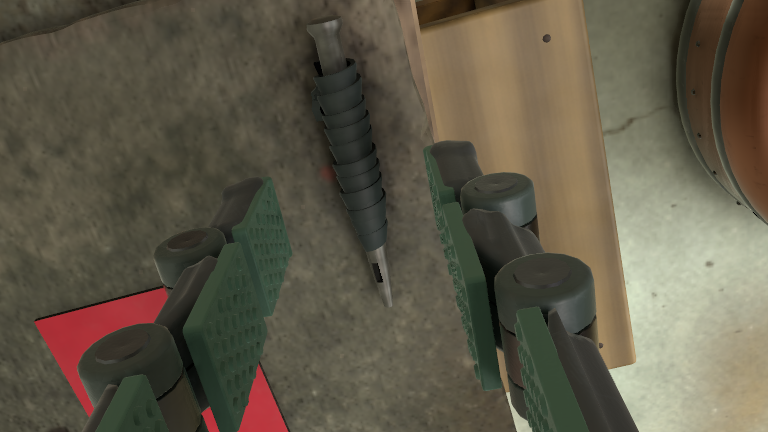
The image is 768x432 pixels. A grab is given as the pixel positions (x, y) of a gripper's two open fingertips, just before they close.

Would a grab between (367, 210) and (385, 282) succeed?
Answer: No

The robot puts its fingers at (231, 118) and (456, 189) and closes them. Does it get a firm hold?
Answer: Yes

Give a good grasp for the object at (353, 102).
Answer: [[303, 181], [417, 157]]

